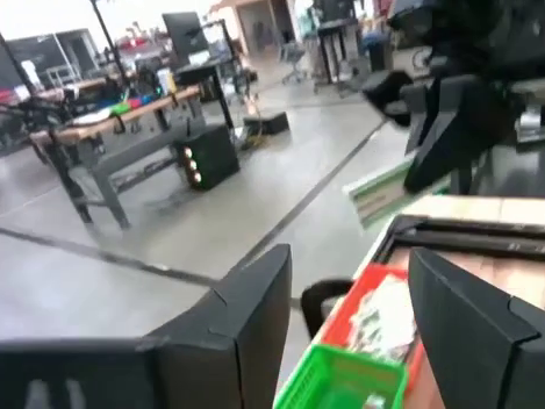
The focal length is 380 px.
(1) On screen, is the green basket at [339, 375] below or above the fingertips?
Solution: In the image, the green basket at [339, 375] is below the fingertips.
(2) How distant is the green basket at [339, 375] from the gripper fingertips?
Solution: The distance separating the green basket at [339, 375] from the fingertips is 35.7 centimetres.
